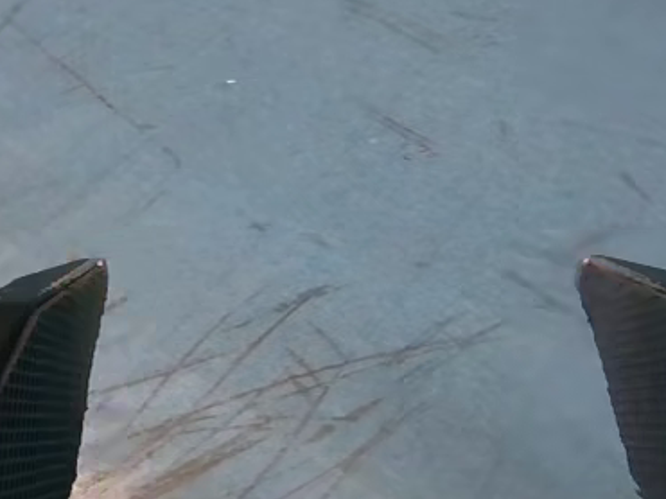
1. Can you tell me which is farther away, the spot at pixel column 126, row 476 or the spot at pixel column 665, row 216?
the spot at pixel column 665, row 216
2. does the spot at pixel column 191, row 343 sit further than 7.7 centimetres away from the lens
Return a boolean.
true
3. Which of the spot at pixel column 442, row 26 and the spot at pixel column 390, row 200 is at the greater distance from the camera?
the spot at pixel column 442, row 26
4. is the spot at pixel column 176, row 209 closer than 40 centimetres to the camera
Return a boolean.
true
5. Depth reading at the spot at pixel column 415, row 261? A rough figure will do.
18 centimetres
